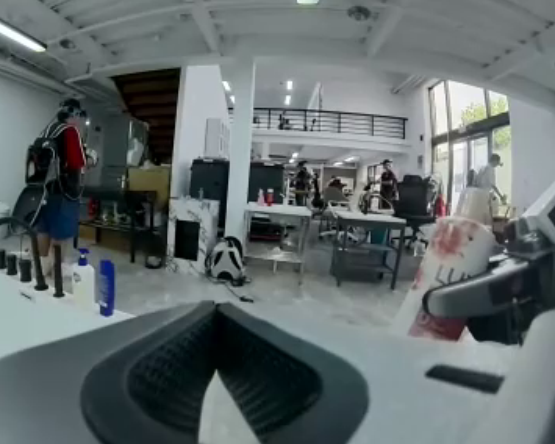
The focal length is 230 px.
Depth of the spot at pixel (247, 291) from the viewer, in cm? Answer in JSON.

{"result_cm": 228.5}

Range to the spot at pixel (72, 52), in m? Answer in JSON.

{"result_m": 1.993}

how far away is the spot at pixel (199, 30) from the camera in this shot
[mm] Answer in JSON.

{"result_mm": 2214}

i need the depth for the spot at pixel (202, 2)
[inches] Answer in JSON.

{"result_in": 59.5}

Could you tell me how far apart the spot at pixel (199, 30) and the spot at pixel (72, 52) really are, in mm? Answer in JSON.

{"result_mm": 1976}

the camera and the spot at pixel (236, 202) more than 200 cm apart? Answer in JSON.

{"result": true}

